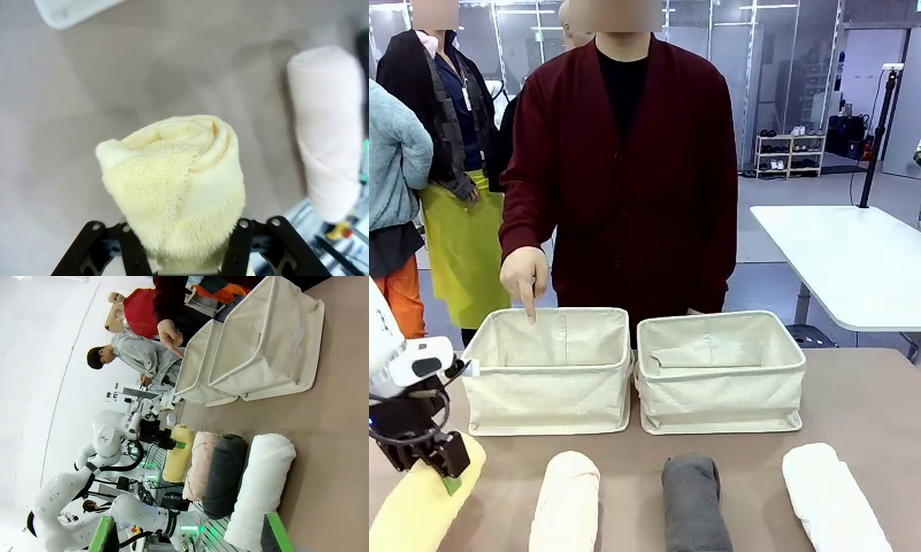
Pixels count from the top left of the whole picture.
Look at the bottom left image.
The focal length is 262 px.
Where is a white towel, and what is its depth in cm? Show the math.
Pixel: (259, 484)
Endpoints: (244, 549), (278, 434)
Span in pixels = sqrt((278 - 244)**2 + (549 - 434)**2) = 120 px
Actual span ~ 21.1 cm
Distance from the camera = focal length * actual span / span in pixels = 262 * 21.1 / 120 = 46.1 cm
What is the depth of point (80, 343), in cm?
449.4
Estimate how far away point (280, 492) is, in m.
0.448
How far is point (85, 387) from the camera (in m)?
4.713
